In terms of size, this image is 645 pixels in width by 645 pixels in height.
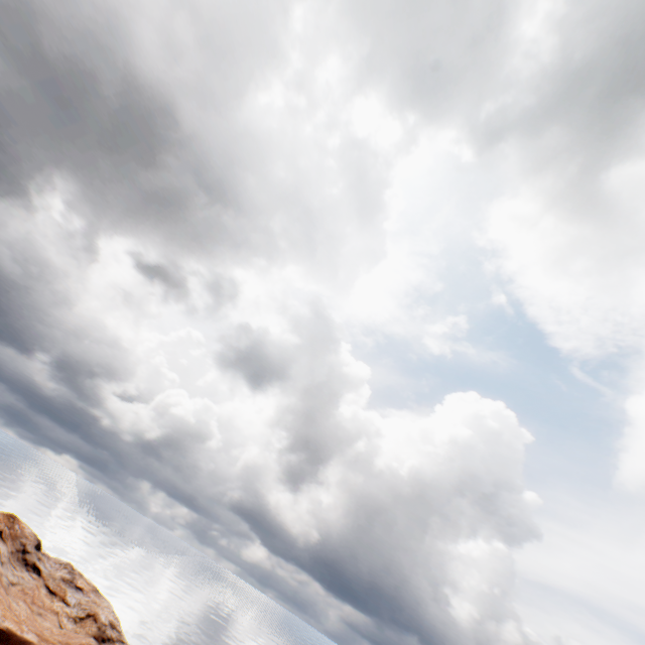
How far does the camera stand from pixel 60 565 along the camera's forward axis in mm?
40812

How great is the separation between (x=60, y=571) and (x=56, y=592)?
2699mm

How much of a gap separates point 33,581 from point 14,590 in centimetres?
407

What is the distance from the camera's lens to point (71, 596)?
129ft

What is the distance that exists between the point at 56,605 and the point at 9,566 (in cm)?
727

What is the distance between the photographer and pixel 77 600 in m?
39.6

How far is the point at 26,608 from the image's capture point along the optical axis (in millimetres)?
31203

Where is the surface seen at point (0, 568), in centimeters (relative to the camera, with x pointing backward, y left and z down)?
(-3109, 3105, 2376)

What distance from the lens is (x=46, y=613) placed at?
3391 centimetres

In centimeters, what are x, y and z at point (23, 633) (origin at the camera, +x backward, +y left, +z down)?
(-2475, 2293, 2386)

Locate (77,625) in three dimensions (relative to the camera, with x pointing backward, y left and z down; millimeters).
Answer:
(-37000, 28155, 34745)

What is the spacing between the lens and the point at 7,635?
2389 cm

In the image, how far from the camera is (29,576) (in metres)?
35.8

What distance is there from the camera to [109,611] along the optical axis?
139 ft

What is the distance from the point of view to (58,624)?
34.9 m

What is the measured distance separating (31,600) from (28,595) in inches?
24.2

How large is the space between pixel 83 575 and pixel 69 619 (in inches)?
305
